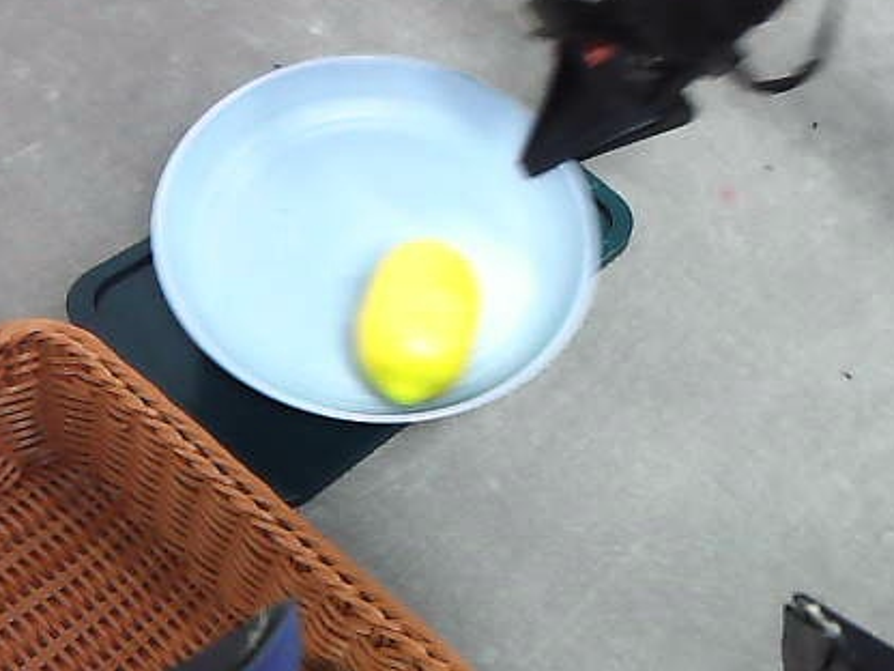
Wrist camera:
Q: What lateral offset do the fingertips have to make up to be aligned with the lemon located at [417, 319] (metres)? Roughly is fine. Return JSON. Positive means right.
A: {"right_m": -0.06}
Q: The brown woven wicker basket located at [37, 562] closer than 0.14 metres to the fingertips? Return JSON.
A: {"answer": false}
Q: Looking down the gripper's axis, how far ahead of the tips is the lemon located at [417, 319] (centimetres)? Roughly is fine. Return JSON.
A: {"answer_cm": 32}
